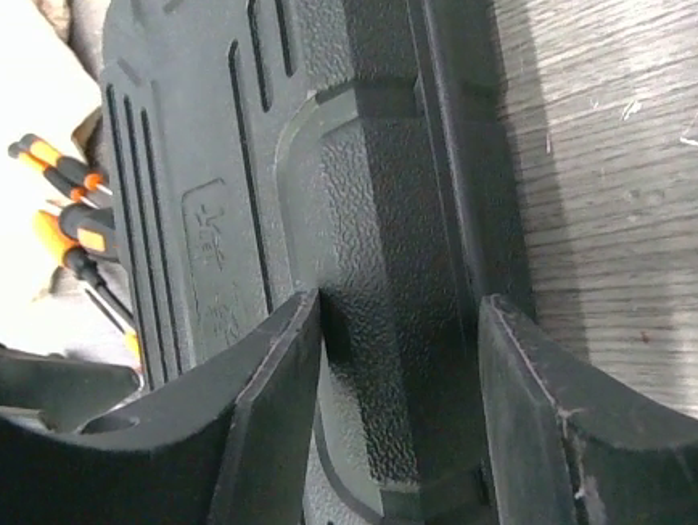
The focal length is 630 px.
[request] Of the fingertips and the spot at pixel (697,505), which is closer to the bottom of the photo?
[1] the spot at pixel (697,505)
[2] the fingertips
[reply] 1
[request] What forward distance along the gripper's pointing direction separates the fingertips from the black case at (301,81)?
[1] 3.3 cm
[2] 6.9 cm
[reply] 1
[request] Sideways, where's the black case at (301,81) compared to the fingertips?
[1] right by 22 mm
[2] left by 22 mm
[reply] 2
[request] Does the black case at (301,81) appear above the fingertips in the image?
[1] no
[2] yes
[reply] 2
